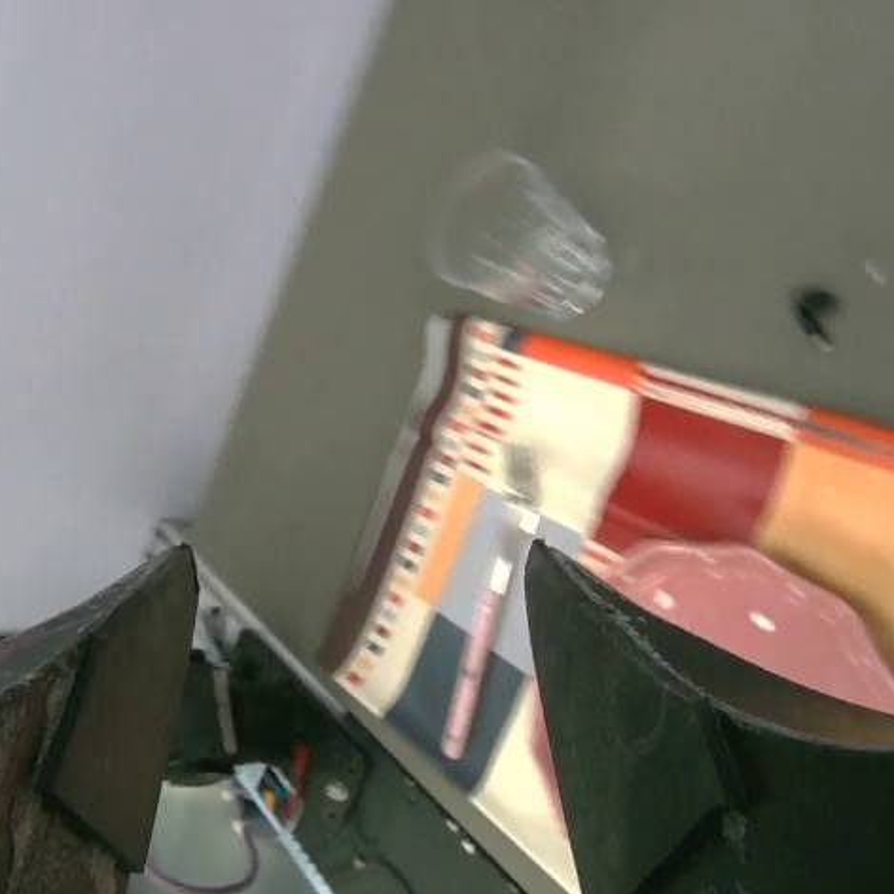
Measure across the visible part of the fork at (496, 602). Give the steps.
Physical size ~ 20.1 cm
Opposite edges: (467, 742), (529, 448)
Size in pixels = sqrt((529 - 467)**2 + (742 - 448)**2) = 300 px
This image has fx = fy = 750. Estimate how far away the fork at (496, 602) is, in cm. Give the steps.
Distance = focal length * physical size / size in pixels = 750 * 20.1 / 300 = 50.3 cm
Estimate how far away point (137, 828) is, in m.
0.109
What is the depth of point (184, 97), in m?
0.681
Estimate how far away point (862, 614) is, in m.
0.348
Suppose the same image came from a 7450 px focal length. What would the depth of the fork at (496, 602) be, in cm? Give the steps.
Distance = focal length * physical size / size in pixels = 7450 * 20.1 / 300 = 499.1 cm
